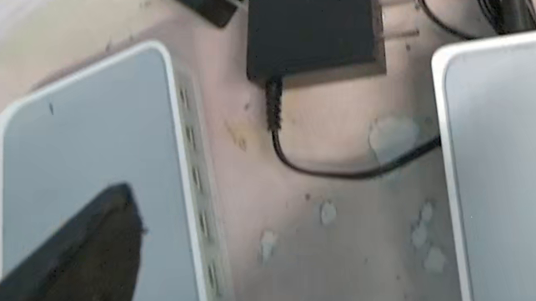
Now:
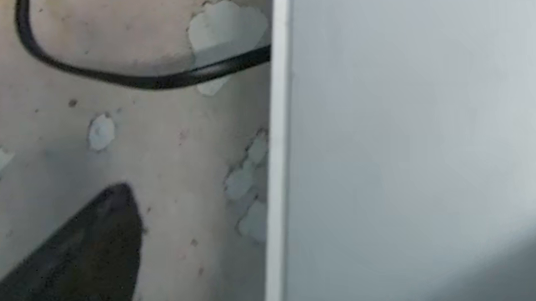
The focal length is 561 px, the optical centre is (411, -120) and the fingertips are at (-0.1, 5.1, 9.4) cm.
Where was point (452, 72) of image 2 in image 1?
out of view
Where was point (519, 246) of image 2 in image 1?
out of view
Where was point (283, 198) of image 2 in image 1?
[463, 241]
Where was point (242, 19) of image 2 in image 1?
[401, 128]
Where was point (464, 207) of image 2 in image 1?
out of view
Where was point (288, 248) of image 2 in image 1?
[470, 273]
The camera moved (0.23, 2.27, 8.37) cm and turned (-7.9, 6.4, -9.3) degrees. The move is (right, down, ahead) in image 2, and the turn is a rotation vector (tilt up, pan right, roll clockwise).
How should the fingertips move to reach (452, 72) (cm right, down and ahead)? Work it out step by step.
Match in image 1: out of view, so can't triangulate
Depth: about 9.8 cm
Right of the camera: about 0.7 cm
Down from the camera: about 3.1 cm
Offset = (right, down, depth) - fingertips = (0.7, 3.1, 9.8) - (-0.1, 5.1, 9.4) = (0.8, -2.0, 0.4) cm
Between the fingers? maybe
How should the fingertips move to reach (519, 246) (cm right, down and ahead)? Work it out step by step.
Match in image 1: out of view, so can't triangulate
Depth: about 9.2 cm
Right of the camera: about 1.8 cm
Down from the camera: about 5.6 cm
Offset = (right, down, depth) - fingertips = (1.8, 5.6, 9.2) - (-0.1, 5.1, 9.4) = (1.9, 0.5, -0.2) cm
Between the fingers? yes
